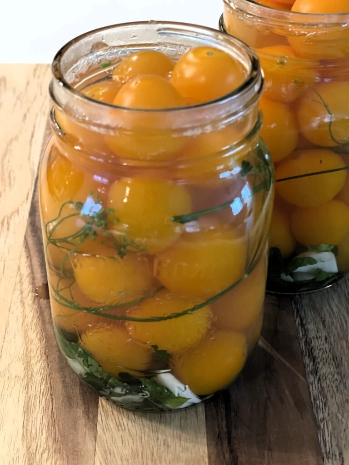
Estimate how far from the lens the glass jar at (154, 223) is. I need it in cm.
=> Approximately 28.6 cm.
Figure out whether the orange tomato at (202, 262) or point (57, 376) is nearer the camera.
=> The orange tomato at (202, 262).
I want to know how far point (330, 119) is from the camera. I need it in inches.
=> Approximately 13.4 in.
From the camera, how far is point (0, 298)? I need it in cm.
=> Approximately 38.2 cm.
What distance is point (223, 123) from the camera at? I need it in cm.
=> Approximately 28.4 cm.
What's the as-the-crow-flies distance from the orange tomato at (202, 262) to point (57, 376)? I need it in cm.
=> Approximately 9.3 cm.
